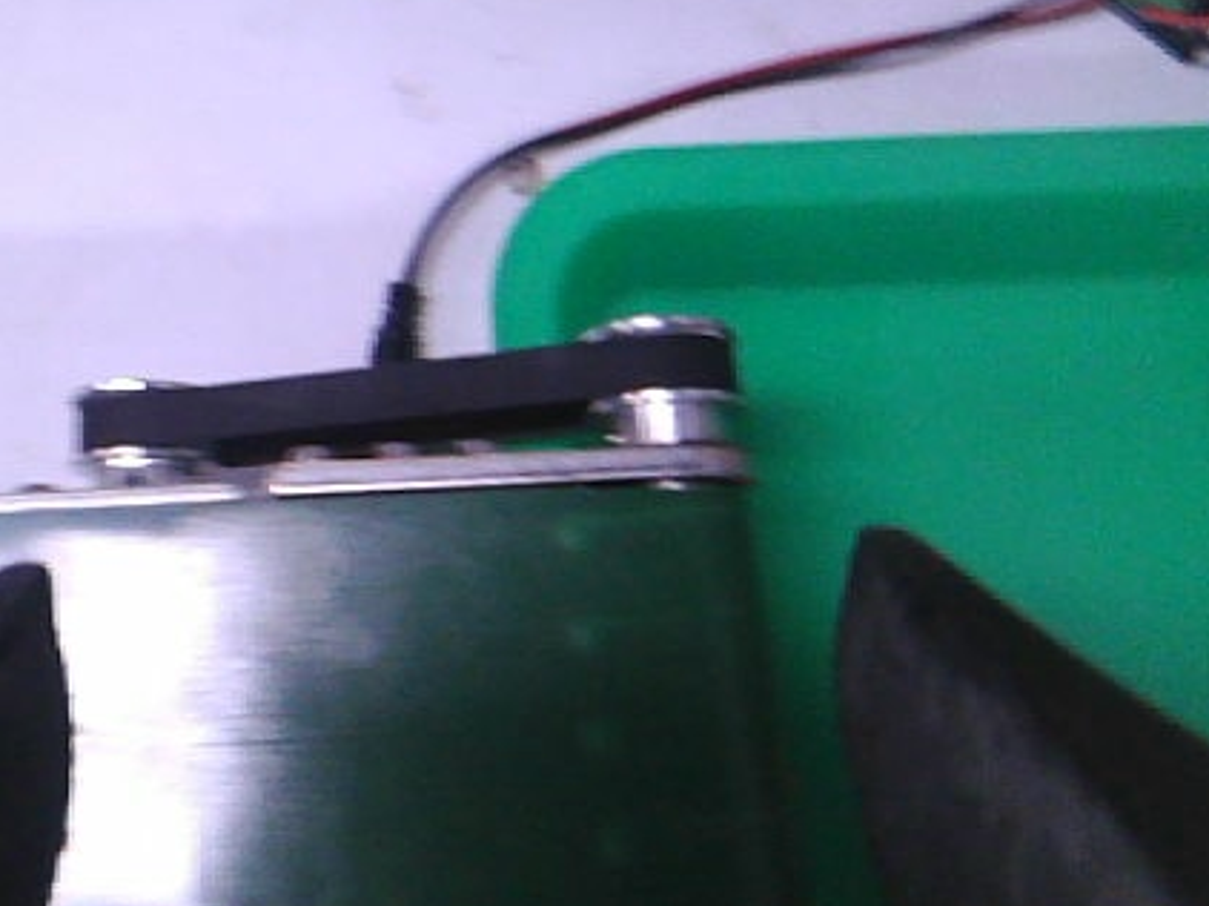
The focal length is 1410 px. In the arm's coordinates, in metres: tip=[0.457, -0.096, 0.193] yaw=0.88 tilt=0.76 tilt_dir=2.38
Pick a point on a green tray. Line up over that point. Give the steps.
Green tray: pixel (1070, 356)
Spot straight below the gripper: (426, 753)
Gap right in the image ~ 0.141 m
Gap up in the image ~ 0.084 m
Image right, in the arm's axes = (cos(yaw), sin(yaw)) = (cos(0.88), sin(0.88)) = (0.637, 0.771)
Image up, in the arm's axes = (-sin(yaw), cos(yaw)) = (-0.771, 0.637)
Move = gap right * image right + gap up * image up = 0.141 * (0.637, 0.771) + 0.084 * (-0.771, 0.637) = (0.025, 0.162) m
Target = tip + move = (0.457, -0.096) + (0.025, 0.162) = (0.482, 0.066) m
Distance to move = sqrt(0.025**2 + 0.162**2) = 0.164 m
Lined up to begin with (within 0.02 m)? 0.164 >= 0.02, so no
